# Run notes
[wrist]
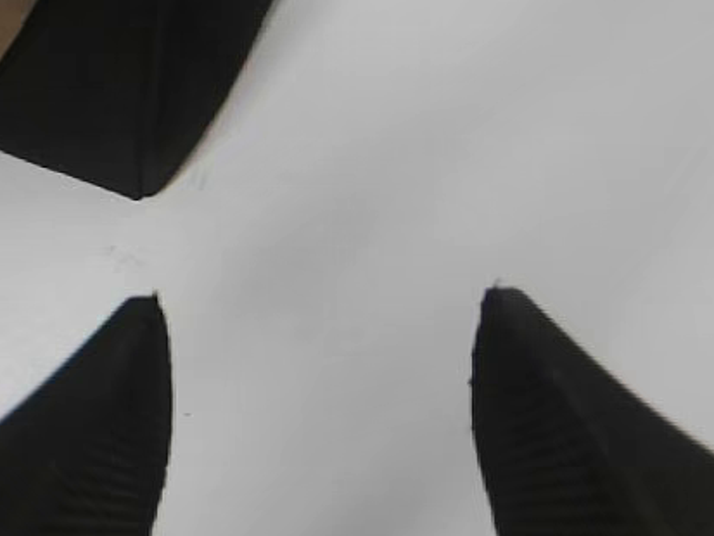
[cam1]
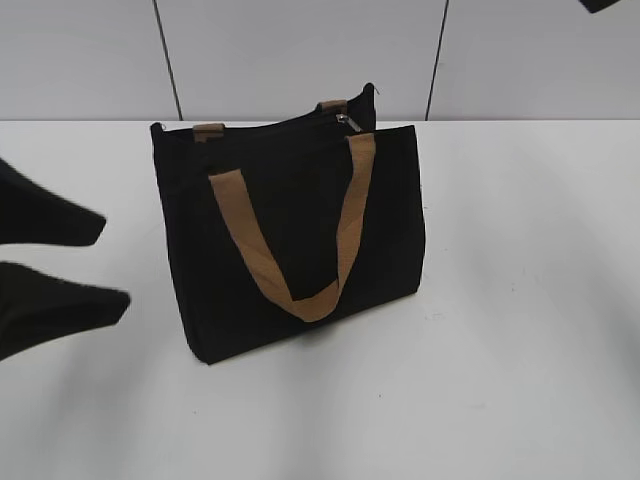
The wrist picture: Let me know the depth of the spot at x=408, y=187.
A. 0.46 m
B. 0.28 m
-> A
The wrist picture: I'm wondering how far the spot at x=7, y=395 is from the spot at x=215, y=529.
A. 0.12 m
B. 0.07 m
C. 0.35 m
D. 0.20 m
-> A
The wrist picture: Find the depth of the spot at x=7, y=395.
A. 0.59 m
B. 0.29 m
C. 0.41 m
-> C
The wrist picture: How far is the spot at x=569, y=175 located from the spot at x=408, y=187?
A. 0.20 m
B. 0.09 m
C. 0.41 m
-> B
